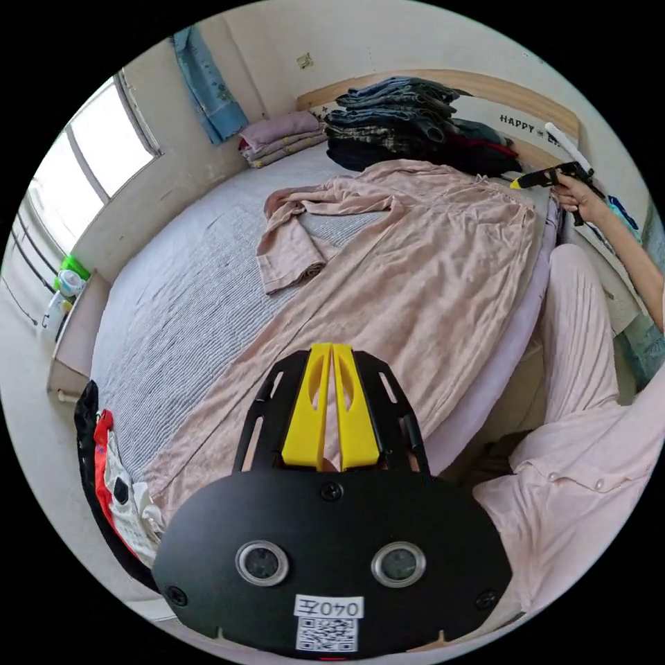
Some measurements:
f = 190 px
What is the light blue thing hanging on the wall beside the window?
A piece of cloth
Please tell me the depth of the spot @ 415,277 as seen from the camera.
29 centimeters
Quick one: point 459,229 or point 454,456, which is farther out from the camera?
point 459,229
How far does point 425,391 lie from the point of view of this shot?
21 centimeters
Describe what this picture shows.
A fisheye view from a gripper shows a long pink garment spread out on a bed, with folded clothes stacked near the headboard and a person in pale pink clothing on the right.
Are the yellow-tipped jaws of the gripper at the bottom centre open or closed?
The gripper is closed, or very nearly so.
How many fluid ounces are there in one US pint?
16 fluid ounces
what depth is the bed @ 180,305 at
43 centimeters
